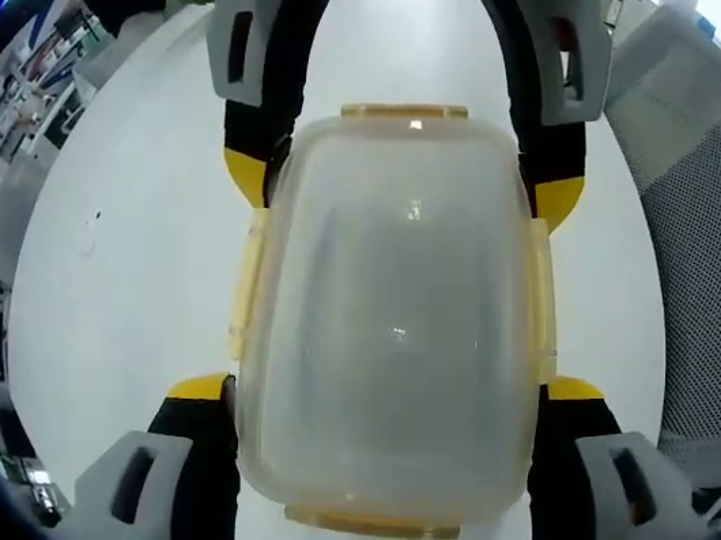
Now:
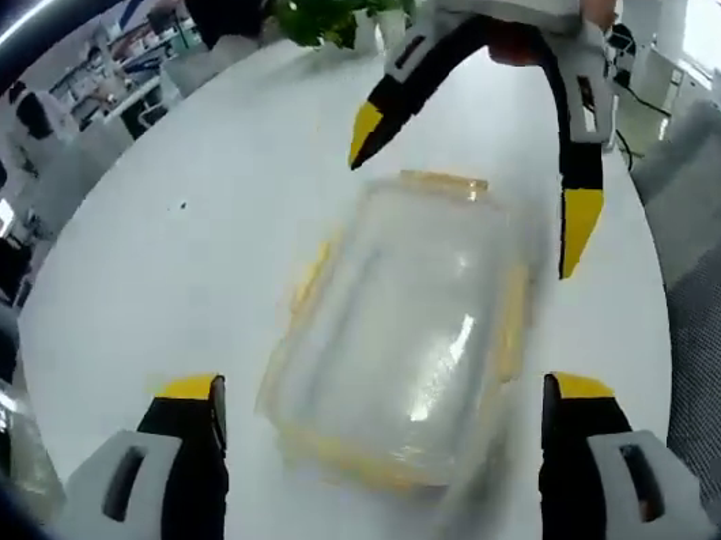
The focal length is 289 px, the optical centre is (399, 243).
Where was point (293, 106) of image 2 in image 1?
[194, 69]
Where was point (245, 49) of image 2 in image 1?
[151, 25]
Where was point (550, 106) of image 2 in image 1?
[483, 13]
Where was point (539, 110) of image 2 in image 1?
[471, 18]
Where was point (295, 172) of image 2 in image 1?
[198, 142]
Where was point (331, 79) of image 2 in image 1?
hidden
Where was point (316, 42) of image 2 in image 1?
out of view
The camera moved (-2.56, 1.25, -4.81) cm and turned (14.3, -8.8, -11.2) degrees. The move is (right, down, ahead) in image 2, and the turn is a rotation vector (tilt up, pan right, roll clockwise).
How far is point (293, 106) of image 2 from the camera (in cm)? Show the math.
In image 1: (194, 69)
Lens distortion: too large to triangulate
Estimated depth ≈ 48.3 cm
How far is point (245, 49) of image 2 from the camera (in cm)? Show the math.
In image 1: (151, 25)
Lens distortion: too large to triangulate
Estimated depth ≈ 105.8 cm
